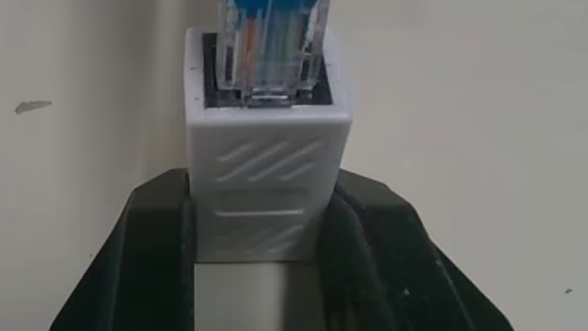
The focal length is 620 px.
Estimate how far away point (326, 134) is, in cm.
7.5
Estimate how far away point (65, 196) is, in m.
0.110
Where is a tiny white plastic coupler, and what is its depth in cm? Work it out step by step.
Location: (265, 174)
Edge pixels: (187, 146), (344, 146)
Size in pixels = 344 - 187 = 157 px
Actual size ≈ 2.0 cm
Distance = focal length * actual size / size in pixels = 620 * 2.0 / 157 = 7.9 cm
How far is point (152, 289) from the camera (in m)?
0.066
